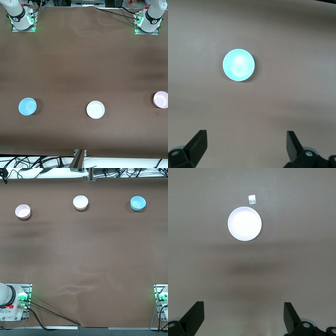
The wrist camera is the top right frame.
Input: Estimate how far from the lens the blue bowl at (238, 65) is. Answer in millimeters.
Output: 546 millimeters
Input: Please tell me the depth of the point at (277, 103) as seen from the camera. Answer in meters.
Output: 0.564 meters
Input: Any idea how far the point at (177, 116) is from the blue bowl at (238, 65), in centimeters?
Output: 35.1 centimeters
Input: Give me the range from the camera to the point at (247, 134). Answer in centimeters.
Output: 58.3 centimeters
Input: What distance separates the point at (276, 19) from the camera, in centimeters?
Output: 53.3 centimeters
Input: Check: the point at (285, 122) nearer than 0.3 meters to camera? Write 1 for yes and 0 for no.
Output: 0
